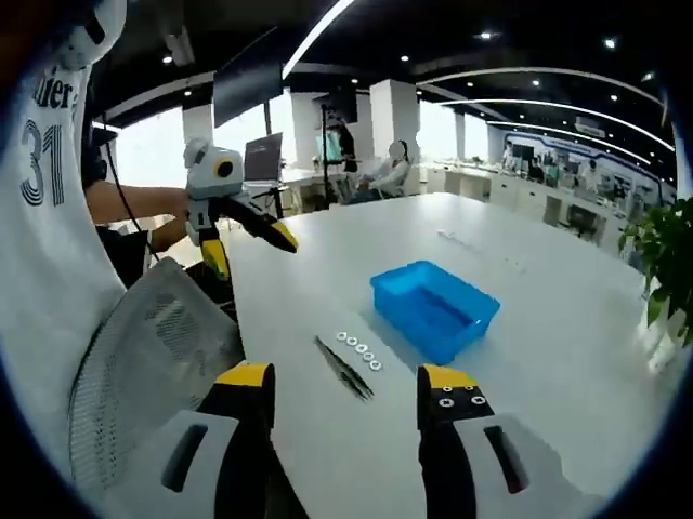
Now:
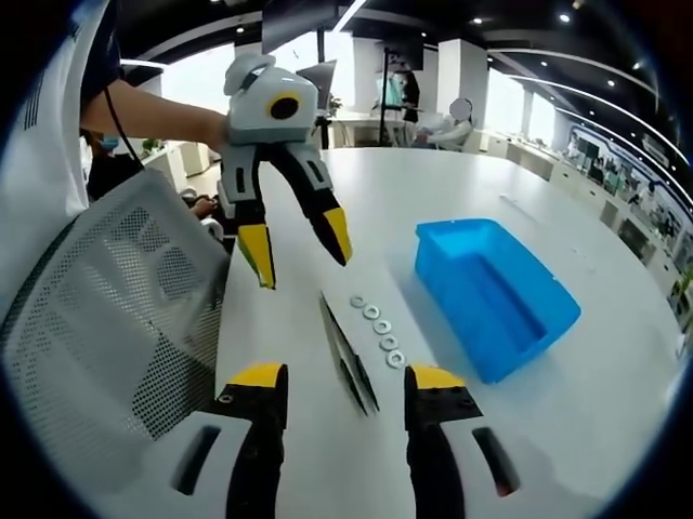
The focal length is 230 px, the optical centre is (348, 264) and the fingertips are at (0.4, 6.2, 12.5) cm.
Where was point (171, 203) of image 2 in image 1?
[189, 285]
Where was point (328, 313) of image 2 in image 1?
[325, 348]
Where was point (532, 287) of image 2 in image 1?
[464, 303]
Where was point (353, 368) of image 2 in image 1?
[350, 375]
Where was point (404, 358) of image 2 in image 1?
[380, 364]
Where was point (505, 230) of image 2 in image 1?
[437, 266]
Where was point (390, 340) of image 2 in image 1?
[368, 355]
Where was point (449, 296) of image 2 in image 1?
[402, 321]
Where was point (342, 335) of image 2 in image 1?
[338, 358]
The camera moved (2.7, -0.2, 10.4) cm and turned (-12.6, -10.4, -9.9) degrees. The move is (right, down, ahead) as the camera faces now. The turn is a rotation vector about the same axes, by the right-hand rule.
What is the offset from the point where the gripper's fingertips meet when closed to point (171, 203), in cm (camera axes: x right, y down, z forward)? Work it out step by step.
In image 1: (189, 285)
Lens distortion: too large to triangulate
Estimated depth ≈ 19.6 cm
Right of the camera ≈ -19.9 cm
Down from the camera ≈ -6.9 cm
From the fingertips = (right, down, depth) - fingertips = (-19.9, -6.9, 19.6) - (0.4, 6.2, 12.5) = (-20.3, -13.1, 7.1) cm
Would closing now pinch that exact spot? no
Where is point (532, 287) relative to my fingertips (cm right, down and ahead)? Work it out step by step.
In image 1: (464, 303)
Lens distortion: too large to triangulate
Estimated depth ≈ 19.2 cm
Right of the camera ≈ 20.3 cm
Down from the camera ≈ 2.5 cm
From the fingertips = (right, down, depth) - fingertips = (20.3, 2.5, 19.2) - (0.4, 6.2, 12.5) = (19.9, -3.7, 6.7) cm
Would closing now pinch that exact spot? no
